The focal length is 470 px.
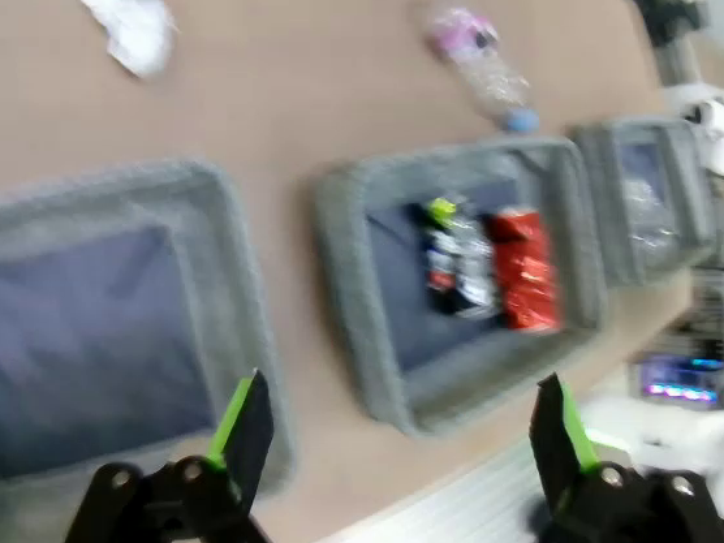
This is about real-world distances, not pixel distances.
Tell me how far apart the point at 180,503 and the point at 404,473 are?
394 millimetres

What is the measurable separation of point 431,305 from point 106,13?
38.8 cm

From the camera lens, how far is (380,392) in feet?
1.204

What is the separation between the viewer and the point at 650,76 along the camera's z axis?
0.706 m

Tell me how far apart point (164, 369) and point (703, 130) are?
51.75 inches

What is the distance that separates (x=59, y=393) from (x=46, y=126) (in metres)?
0.203

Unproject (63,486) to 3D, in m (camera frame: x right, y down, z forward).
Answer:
(-0.237, 0.169, 0.293)

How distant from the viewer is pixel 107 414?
0.317 m

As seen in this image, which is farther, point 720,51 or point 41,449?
point 720,51

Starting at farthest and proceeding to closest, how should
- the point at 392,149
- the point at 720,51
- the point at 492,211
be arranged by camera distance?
the point at 720,51 > the point at 492,211 > the point at 392,149

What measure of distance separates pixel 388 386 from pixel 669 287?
2.050 feet

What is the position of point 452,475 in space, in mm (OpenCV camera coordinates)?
(96, 220, 471)

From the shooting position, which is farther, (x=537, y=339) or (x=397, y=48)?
(x=537, y=339)

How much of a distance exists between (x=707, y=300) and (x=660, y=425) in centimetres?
118.2

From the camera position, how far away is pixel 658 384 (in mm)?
2105

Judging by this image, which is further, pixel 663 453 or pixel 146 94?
pixel 663 453

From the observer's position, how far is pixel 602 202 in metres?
0.538

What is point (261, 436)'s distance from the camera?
127 millimetres

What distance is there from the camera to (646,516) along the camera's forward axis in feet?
0.259

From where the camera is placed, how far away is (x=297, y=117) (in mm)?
393

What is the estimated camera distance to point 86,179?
245mm

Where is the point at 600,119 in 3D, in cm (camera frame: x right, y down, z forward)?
(34.9, -22.4, 60.8)

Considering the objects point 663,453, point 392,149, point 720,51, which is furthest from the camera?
point 720,51
